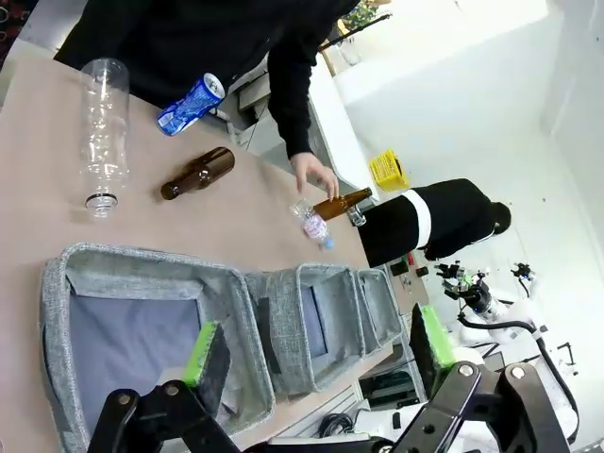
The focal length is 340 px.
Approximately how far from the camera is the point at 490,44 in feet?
5.567

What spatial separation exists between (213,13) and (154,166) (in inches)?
10.90

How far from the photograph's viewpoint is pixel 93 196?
34.8 cm

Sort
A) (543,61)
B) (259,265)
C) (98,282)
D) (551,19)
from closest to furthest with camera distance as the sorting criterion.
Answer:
(98,282) → (259,265) → (551,19) → (543,61)

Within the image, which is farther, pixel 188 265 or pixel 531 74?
pixel 531 74

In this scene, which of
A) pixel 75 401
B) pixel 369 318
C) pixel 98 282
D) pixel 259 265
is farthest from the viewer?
pixel 369 318

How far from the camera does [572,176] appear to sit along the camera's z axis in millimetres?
2505

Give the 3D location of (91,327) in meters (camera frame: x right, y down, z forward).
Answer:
(-0.241, 0.109, 0.328)

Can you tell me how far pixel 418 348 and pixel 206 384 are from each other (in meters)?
0.082

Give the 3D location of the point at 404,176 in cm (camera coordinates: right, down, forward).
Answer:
(72.9, -39.9, 234.8)

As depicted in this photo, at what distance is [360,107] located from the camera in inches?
85.67

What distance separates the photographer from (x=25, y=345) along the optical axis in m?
0.249

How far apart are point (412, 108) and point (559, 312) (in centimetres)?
229.7

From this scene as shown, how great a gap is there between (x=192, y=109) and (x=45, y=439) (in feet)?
1.698

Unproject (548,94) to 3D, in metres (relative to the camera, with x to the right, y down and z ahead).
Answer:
(2.118, -1.177, 2.221)

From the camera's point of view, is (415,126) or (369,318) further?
(415,126)

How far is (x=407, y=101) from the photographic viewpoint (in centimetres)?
218.1

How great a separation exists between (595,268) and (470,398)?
3.518m

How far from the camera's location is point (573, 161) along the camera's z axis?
2.350 metres

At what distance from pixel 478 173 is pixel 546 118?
90.2cm

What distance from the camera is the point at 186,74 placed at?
1.877 ft

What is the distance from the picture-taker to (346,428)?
903mm

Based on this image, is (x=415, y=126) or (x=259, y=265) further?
(x=415, y=126)
